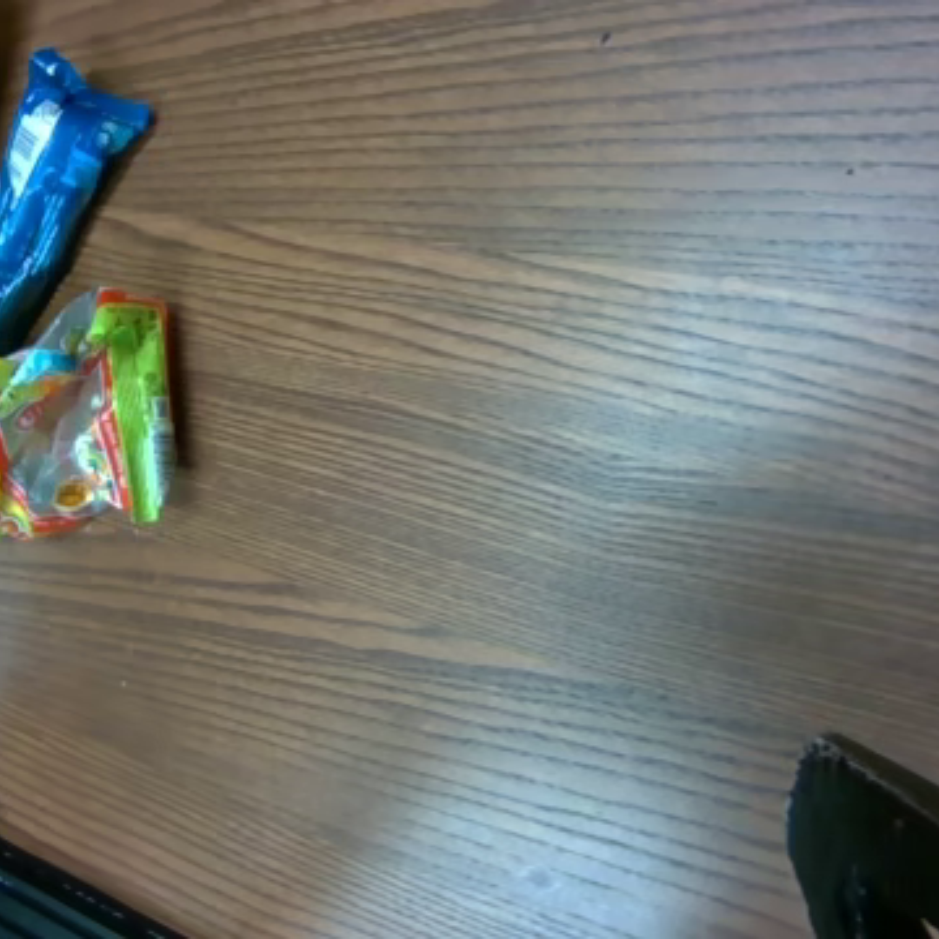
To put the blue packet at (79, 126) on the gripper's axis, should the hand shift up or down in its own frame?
up
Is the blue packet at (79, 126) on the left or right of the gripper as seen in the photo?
left
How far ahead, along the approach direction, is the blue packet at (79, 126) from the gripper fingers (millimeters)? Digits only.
355
